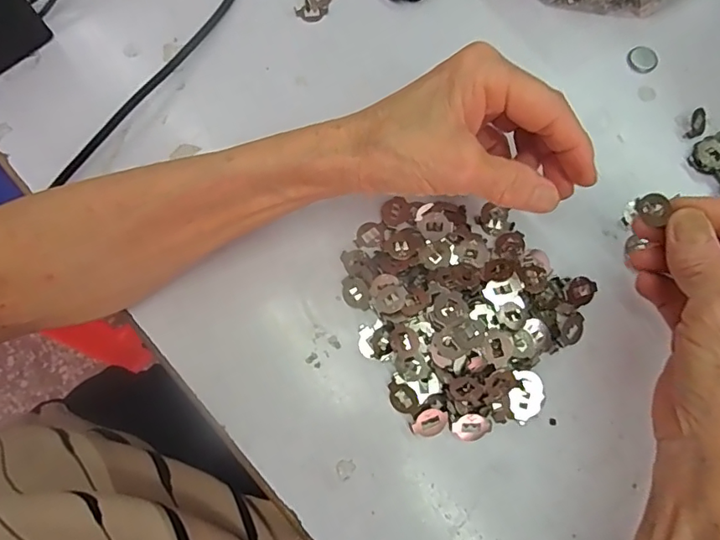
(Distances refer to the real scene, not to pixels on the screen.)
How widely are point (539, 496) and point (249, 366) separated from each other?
0.170 metres

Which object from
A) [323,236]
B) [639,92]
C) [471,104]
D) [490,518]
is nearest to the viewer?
[471,104]

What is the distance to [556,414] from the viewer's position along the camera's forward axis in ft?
0.912

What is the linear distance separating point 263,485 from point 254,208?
0.476ft

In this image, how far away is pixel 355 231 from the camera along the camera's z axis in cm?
30.9

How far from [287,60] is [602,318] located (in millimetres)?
258

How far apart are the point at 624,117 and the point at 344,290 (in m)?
0.217

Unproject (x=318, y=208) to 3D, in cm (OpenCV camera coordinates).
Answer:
(-2.5, -3.7, 30.9)

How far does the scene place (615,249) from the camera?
30.7 centimetres

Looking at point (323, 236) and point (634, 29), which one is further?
point (634, 29)

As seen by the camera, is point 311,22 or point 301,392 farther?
point 311,22

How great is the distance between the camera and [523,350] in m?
0.273

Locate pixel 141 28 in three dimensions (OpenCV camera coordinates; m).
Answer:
(-0.147, -0.163, 0.349)

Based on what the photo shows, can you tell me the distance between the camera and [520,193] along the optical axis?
25.1 centimetres

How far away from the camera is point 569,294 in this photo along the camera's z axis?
0.296 meters

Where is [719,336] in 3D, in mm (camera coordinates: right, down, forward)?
(142, 26, 200)

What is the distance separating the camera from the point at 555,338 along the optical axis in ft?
0.946

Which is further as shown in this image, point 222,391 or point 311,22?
point 311,22

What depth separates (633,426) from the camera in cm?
27.6

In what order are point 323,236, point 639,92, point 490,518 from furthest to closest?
point 639,92, point 323,236, point 490,518

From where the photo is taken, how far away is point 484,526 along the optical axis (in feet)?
0.864

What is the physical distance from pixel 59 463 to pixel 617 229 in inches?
14.34

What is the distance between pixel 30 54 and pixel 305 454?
31.7 centimetres
